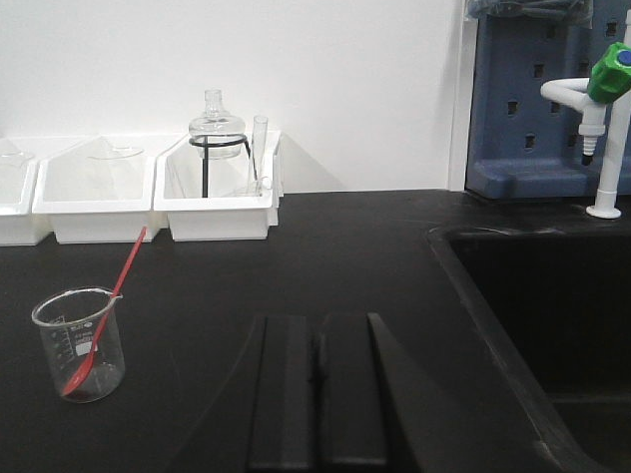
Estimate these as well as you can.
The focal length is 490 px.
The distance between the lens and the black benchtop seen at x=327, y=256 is 62.0 centimeters.
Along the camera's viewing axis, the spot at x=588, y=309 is 69.4 centimeters out.
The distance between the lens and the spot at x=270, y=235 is 69.7 centimeters.
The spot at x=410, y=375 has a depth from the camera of 9.2 centimeters.
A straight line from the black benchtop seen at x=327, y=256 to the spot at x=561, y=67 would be 49.4 centimeters long.
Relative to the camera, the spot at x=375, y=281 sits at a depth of 55.3 centimeters.
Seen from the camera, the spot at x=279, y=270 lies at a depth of 58.8 centimeters.
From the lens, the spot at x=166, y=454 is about 33.7 centimeters away.
